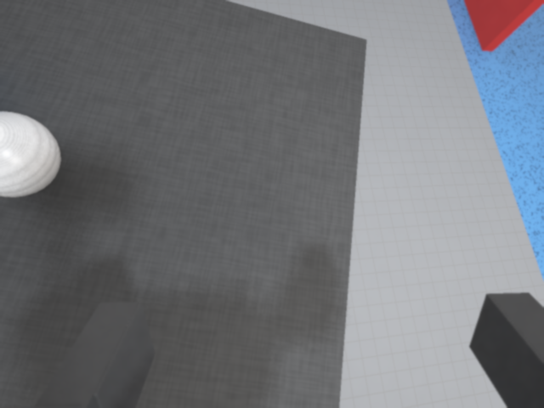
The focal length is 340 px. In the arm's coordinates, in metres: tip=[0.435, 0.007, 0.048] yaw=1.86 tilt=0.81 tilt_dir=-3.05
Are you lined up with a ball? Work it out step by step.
Ball: pixel (25, 155)
Going straight down, the gripper lands at: (268, 323)
Offset right in the picture ≈ -0.119 m
Offset up in the picture ≈ 0.077 m
Picture right, in the arm's axes = (cos(yaw), sin(yaw)) = (cos(1.86), sin(1.86)) = (-0.285, 0.958)
Picture up, in the arm's axes = (-sin(yaw), cos(yaw)) = (-0.958, -0.285)
Move = offset right × picture right + offset up × picture up = -0.119 × (-0.285, 0.958) + 0.077 × (-0.958, -0.285) = (-0.040, -0.136) m
Target = tip + move = (0.435, 0.007) + (-0.040, -0.136) = (0.395, -0.129) m
Distance to move = √((-0.040)² + (-0.136)²) = 0.142 m
Lined up (within 0.02 m)? 0.142 ≥ 0.02, so no
